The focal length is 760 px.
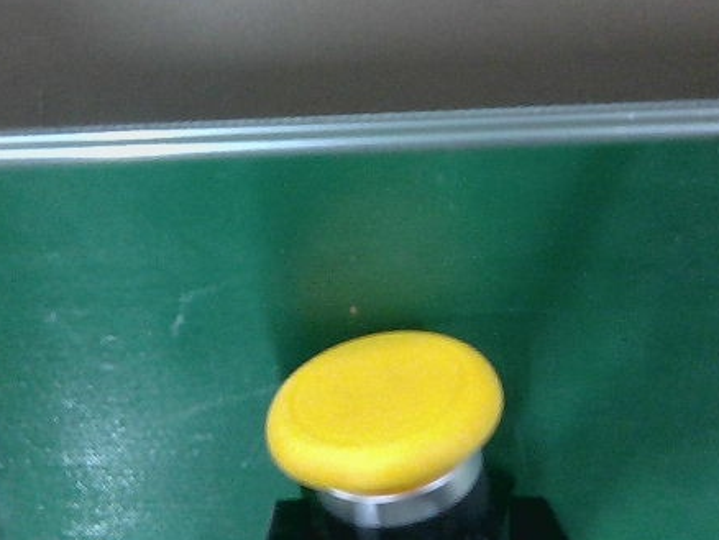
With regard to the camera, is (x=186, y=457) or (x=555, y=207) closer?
(x=555, y=207)

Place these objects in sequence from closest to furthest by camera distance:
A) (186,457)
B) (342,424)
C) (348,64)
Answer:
(342,424) → (186,457) → (348,64)

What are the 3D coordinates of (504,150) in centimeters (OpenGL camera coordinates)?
(2.4, 2.0, -12.6)

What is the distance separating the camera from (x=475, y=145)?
126mm

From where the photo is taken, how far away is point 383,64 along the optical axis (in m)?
0.189

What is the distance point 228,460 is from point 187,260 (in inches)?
1.71

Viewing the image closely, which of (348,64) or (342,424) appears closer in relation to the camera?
(342,424)

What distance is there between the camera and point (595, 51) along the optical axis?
0.186 meters

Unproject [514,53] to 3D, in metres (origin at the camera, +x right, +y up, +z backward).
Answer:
(0.038, 0.053, -0.187)

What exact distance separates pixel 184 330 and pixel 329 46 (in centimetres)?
8.4

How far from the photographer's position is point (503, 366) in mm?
143

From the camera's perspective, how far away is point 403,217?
0.431 ft

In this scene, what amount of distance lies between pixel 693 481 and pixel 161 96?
0.493ft

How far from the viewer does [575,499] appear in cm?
15.3

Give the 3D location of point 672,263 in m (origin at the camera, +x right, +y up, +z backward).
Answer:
(0.054, 0.001, -0.133)

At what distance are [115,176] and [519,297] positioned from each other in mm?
74

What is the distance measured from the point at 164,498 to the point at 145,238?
0.186 feet

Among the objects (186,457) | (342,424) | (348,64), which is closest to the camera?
(342,424)

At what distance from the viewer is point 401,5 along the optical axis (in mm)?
183

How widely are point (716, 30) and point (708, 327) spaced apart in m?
0.085

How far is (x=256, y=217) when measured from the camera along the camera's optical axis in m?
0.132

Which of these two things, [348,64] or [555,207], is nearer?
[555,207]

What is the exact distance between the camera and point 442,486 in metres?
0.126
